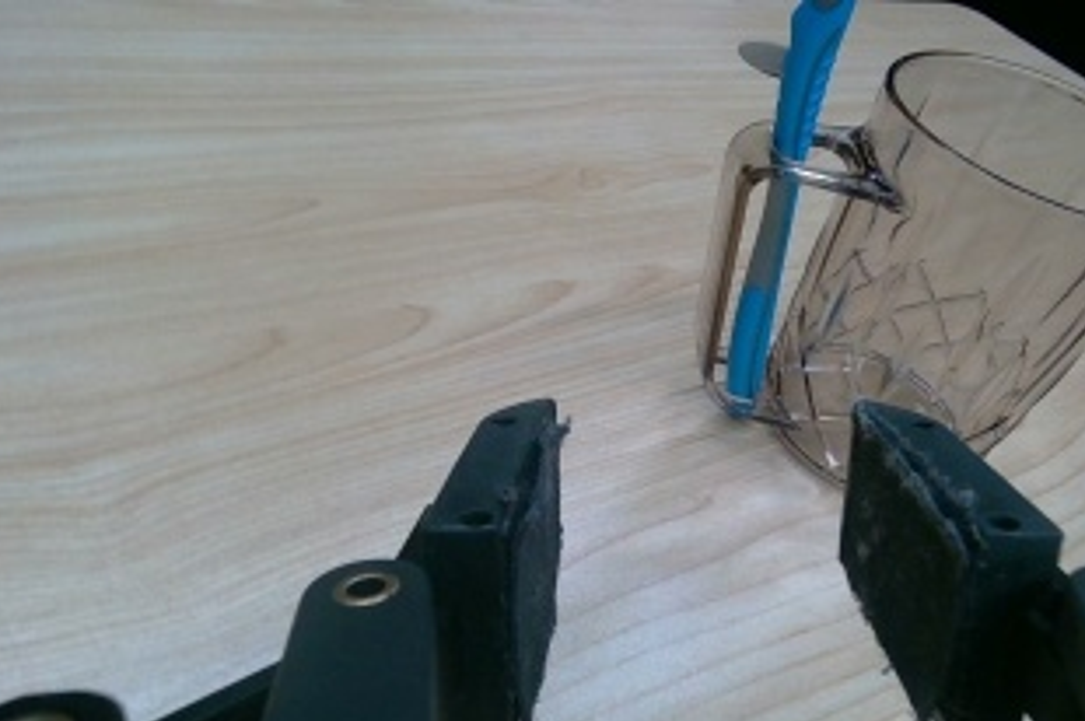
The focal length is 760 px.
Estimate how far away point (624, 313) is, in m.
0.257
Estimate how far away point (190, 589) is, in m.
0.165
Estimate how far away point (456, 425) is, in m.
0.210
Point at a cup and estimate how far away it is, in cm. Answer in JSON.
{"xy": [1020, 201], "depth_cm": 15.1}
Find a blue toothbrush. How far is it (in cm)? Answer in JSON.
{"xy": [824, 40], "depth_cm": 15.3}
